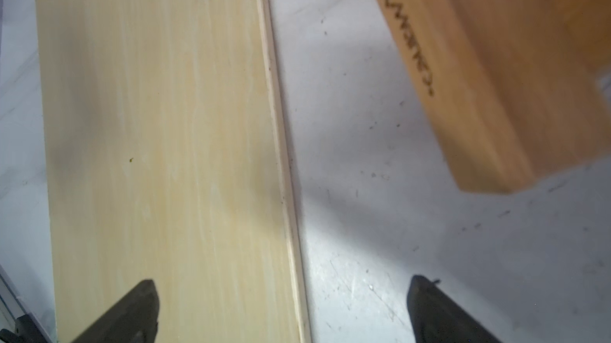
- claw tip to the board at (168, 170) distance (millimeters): 131
